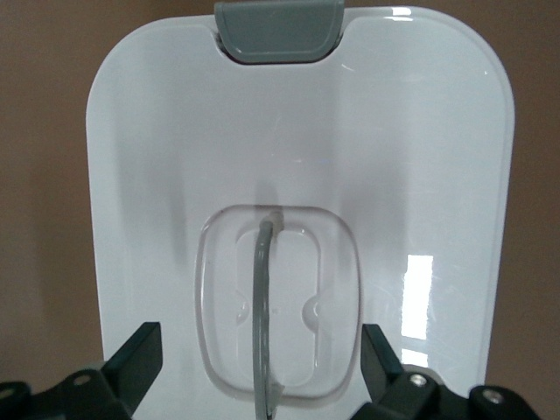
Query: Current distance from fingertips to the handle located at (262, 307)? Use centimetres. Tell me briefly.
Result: Measured from the fingertips, the handle located at (262, 307) is 1.7 centimetres away.
